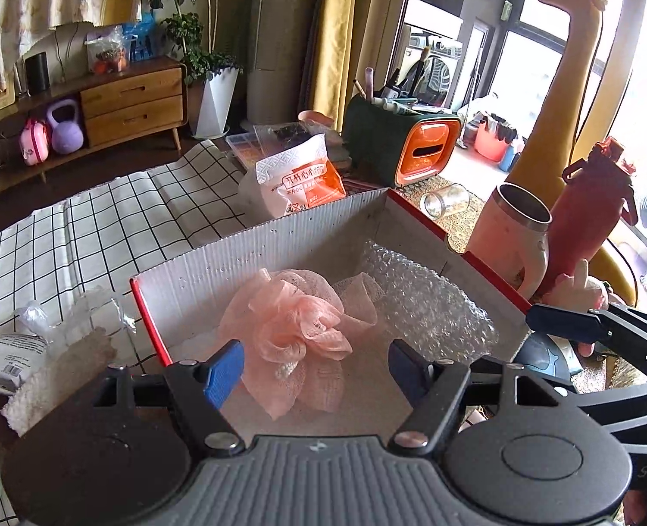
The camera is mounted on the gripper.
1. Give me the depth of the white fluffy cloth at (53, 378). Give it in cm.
18.7
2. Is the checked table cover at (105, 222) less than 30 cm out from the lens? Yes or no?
no
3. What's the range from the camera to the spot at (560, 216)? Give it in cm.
36.9
